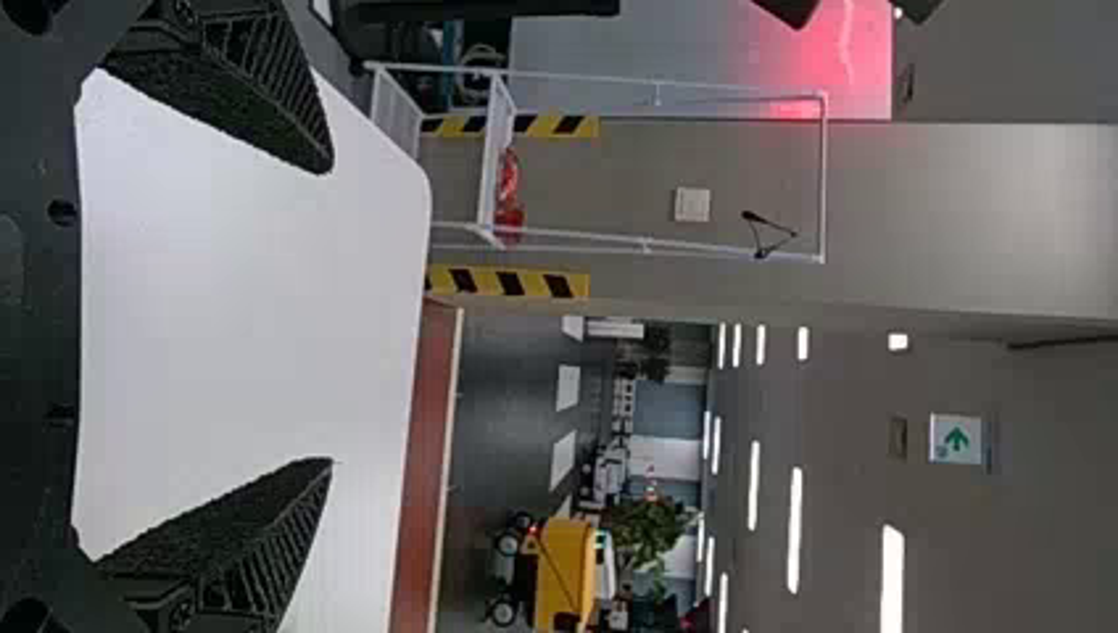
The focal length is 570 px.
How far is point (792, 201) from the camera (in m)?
2.064
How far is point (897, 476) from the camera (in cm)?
376.1
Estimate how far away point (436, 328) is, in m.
2.909
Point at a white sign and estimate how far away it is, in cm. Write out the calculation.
Position in the image: (955, 444)
Opposite edges: (932, 438), (982, 441)
Span in pixels = √((982 − 932)² + (441 − 438)²) = 50 px
Physical span ≈ 22.7 cm
Depth = focal length × physical span / span in pixels = 570 × 22.7 / 50 = 258.8 cm
